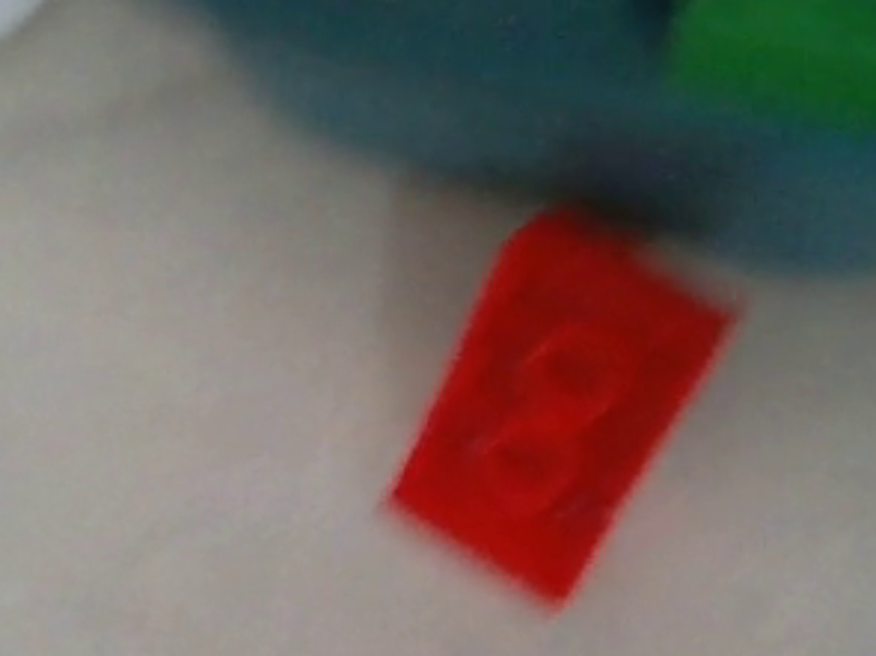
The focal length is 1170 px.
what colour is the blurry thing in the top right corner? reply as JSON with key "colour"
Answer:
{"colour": "green"}
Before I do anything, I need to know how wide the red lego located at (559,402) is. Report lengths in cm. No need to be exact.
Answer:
3 centimetres
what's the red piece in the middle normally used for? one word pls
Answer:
Building
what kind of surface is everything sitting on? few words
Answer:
plain, pale off-white surface
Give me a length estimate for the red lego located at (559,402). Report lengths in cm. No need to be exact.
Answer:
5 centimetres
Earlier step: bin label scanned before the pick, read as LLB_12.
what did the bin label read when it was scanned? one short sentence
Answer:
The bin label read LLB_12.
